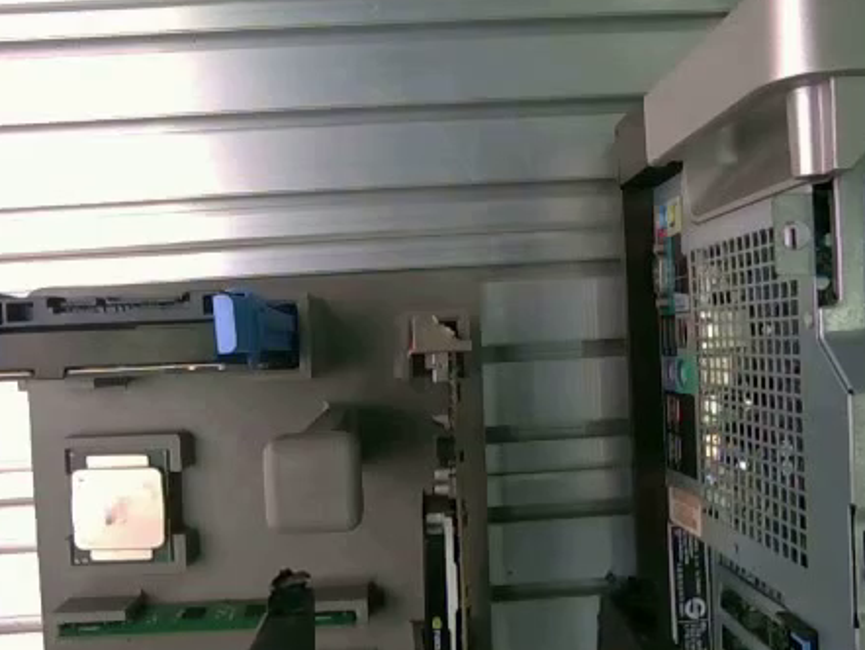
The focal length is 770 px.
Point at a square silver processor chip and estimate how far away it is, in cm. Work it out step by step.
Pixel: (118, 504)
Opposite edges: (117, 469), (120, 561)
Size in the image = √((120 - 117)² + (561 - 469)²) = 92 px
Physical size ≈ 4.3 cm
Distance from the camera = focal length · physical size / size in the image = 770 · 4.3 / 92 = 36.0 cm
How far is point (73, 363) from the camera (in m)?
0.22
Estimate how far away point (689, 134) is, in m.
0.28
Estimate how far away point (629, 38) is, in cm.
37.5
